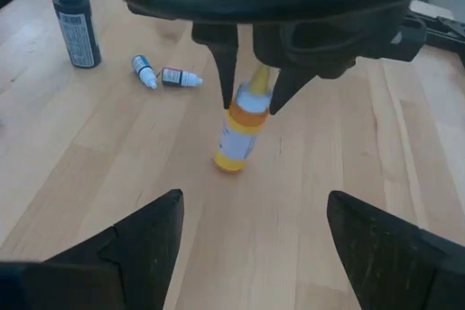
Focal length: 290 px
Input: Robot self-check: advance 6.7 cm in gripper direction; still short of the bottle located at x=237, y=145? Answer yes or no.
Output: yes
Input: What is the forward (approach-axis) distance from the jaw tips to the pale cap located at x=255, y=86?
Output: 5.4 in
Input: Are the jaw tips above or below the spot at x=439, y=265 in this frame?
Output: above
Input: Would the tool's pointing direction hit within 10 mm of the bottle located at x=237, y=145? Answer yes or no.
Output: no
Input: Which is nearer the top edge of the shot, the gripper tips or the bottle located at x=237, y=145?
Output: the bottle located at x=237, y=145
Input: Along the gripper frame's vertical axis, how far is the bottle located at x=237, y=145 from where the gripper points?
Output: 0.9 in down
